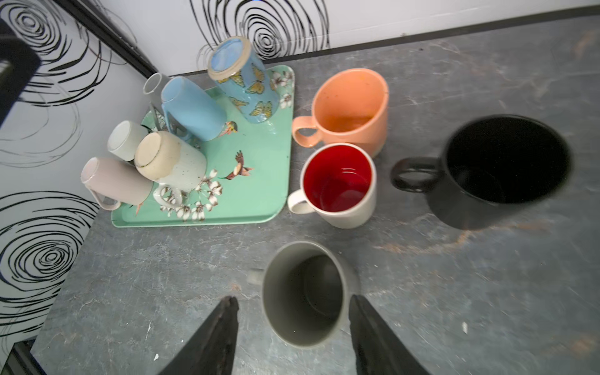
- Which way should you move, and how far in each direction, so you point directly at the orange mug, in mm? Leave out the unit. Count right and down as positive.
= 89, -30
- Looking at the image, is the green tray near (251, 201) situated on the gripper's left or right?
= left
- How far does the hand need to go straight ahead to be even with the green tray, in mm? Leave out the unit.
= 257
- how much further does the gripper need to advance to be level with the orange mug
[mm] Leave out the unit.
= 268
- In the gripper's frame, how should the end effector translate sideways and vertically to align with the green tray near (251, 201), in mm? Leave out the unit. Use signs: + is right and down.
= -70, 100
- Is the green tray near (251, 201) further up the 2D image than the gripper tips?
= yes
